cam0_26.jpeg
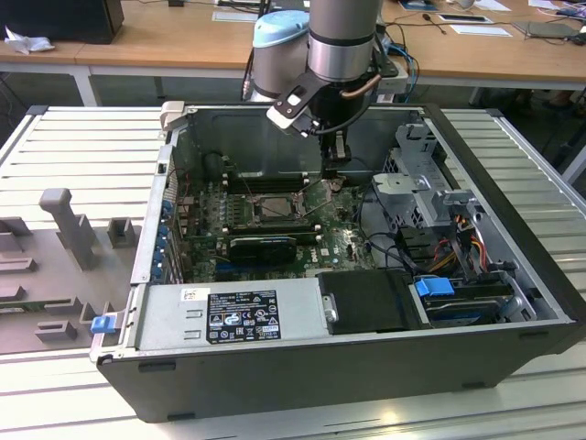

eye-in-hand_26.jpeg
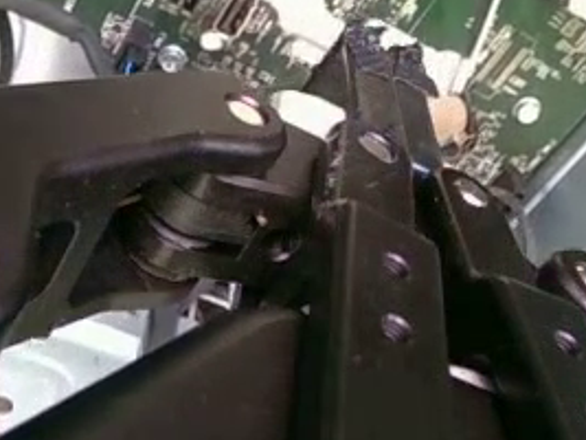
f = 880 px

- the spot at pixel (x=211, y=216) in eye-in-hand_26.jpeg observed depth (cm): 11
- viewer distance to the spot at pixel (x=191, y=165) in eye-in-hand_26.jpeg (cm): 10
